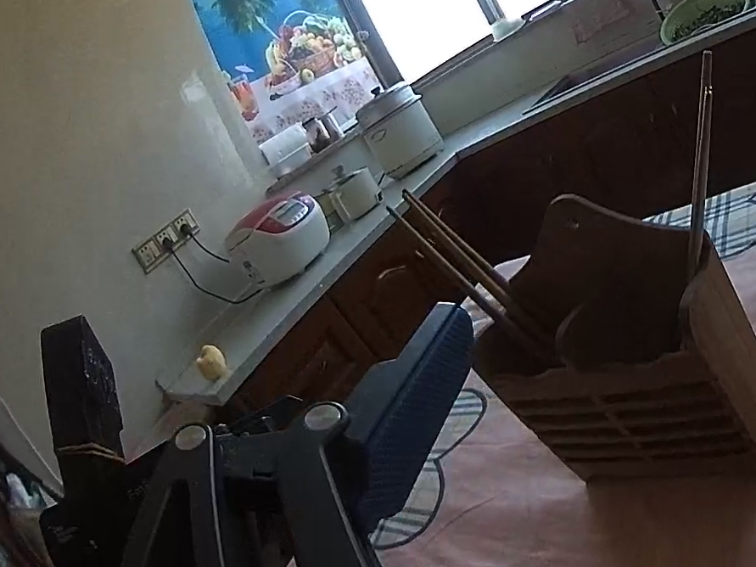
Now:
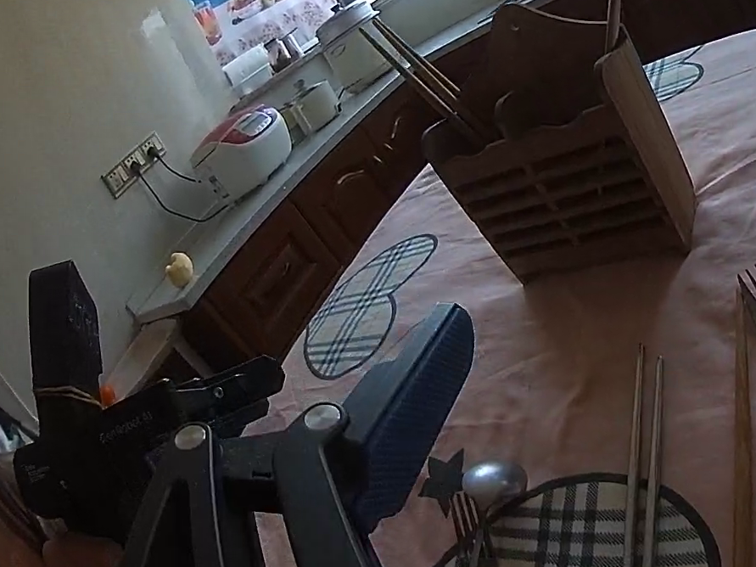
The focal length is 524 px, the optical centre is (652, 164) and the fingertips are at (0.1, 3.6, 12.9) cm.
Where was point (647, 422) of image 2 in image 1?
out of view
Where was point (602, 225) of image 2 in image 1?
[679, 450]
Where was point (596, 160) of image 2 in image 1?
[676, 399]
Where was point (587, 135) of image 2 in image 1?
[667, 377]
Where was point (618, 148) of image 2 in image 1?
[703, 390]
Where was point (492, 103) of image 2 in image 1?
[552, 327]
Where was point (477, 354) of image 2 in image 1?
[537, 561]
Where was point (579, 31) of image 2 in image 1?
[651, 234]
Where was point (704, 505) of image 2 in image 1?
out of view
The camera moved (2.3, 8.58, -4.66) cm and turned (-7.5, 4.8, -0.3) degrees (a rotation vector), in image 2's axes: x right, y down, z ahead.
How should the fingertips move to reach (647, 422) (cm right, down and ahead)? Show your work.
Same point in image 1: out of view, so can't triangulate
Estimated depth ≈ 22.9 cm
Right of the camera ≈ -0.2 cm
Down from the camera ≈ 12.3 cm
From the fingertips = (right, down, depth) - fingertips = (-0.2, 12.3, 22.9) - (0.1, 3.6, 12.9) = (-0.3, 8.7, 10.0) cm
Between the fingers? no
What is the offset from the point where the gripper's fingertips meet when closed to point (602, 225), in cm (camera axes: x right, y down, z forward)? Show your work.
Same point in image 1: (679, 450)
Lens distortion: too large to triangulate
Estimated depth ≈ 32.5 cm
Right of the camera = (x - centre x) · depth / focal length = (602 - 652) · 32.5 / 524 = -3.1 cm
Down from the camera = (y - centre y) · depth / focal length = (225 - 164) · 32.5 / 524 = 3.8 cm
From the fingertips = (right, down, depth) - fingertips = (-3.1, 3.8, 32.5) - (0.1, 3.6, 12.9) = (-3.2, 0.2, 19.6) cm
Between the fingers? no
